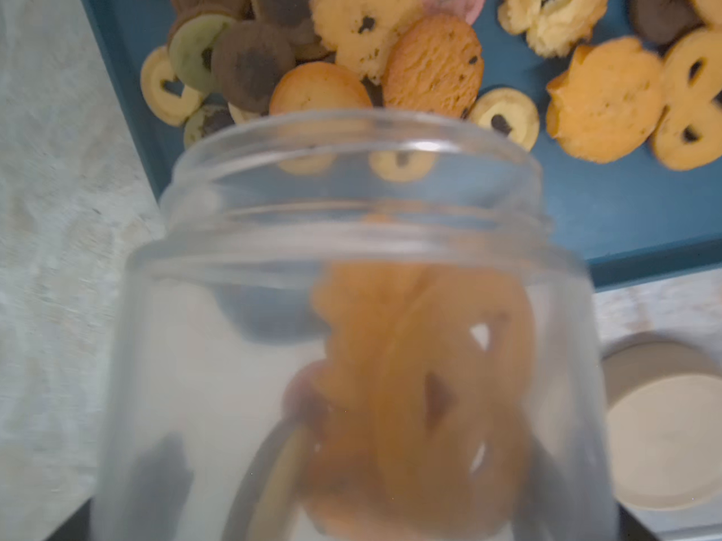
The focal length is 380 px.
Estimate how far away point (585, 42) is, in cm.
15.0
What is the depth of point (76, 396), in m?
0.21
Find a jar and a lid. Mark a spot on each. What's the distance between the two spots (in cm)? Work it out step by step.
Jar: at (230, 429), depth ~ 5.8 cm
Lid: at (685, 419), depth ~ 19.6 cm
Difference across the image ~ 20.3 cm
Depth difference = 19.6 - 5.8 = 13.8 cm
Straight-line distance = sqrt(difference across the image**2 + depth difference**2) = sqrt(20.3**2 + 13.8**2) = 24.5 cm
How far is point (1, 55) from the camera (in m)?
0.17
